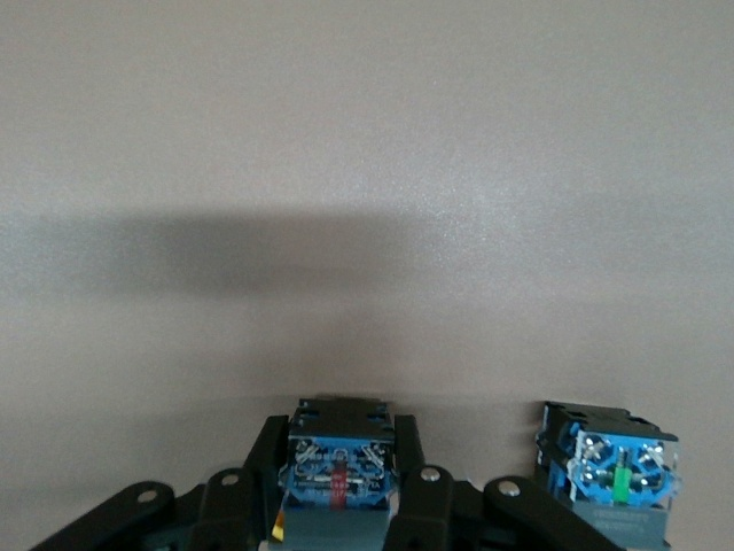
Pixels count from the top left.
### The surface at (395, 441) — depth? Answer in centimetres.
Roughly 14.0 cm.

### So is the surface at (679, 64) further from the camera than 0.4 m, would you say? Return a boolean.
false

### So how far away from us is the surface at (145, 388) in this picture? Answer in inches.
That's 6.4 in.

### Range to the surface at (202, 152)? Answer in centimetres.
Roughly 15.6 cm.

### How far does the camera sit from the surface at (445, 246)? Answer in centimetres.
Close to 16.1 cm.

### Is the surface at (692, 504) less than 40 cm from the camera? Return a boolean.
true

